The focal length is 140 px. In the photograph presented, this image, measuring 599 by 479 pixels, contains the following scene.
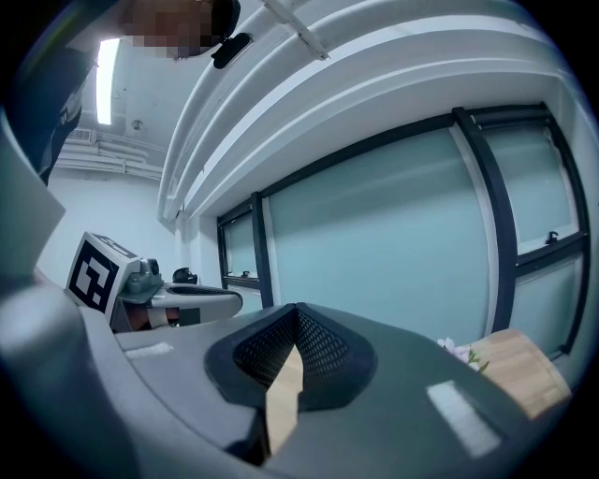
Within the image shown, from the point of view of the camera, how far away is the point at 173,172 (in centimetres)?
97.7

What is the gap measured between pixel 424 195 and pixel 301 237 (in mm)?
848

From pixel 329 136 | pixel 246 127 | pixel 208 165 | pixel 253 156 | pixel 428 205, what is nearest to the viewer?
pixel 428 205

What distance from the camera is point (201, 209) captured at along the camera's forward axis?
1.603 metres

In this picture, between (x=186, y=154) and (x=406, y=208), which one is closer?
(x=406, y=208)

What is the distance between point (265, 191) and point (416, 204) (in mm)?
1181

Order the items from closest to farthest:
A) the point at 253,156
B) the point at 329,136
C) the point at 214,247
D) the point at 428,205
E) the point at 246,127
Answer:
the point at 428,205
the point at 329,136
the point at 246,127
the point at 253,156
the point at 214,247

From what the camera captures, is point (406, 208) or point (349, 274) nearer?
point (406, 208)

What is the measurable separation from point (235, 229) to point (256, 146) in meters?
1.068

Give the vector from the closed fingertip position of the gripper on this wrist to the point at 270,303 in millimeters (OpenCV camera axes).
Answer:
(-252, 563, 1098)

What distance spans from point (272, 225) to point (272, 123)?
825 mm

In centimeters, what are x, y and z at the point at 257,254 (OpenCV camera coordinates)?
(-37.3, 16.3, 126.5)

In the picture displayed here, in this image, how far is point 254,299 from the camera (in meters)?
1.426

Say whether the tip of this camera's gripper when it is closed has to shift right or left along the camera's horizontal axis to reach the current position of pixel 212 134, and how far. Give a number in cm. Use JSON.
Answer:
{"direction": "left", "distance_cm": 56.0}

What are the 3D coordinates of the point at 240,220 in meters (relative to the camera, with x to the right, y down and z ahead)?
(-0.697, -0.191, 1.614)

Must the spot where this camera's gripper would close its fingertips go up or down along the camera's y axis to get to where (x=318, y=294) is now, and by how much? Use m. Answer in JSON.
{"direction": "down", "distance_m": 0.371}

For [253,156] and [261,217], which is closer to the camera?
[253,156]

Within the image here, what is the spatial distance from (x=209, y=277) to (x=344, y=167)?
1955 mm

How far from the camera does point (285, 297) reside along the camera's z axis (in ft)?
3.852

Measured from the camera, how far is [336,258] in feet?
2.985

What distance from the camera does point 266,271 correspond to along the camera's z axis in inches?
48.80

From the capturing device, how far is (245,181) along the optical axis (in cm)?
108.5

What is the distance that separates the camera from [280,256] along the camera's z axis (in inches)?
48.09

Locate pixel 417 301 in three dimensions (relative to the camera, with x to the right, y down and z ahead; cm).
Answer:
(65.5, 36.0, 59.7)

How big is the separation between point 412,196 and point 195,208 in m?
2.498

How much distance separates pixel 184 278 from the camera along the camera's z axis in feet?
4.608

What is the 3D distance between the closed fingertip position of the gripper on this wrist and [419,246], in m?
0.827
